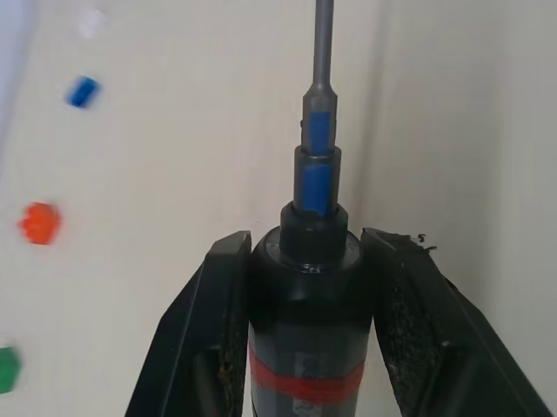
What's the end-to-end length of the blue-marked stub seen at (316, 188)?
10 millimetres.
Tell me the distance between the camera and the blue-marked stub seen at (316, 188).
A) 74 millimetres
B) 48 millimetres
A
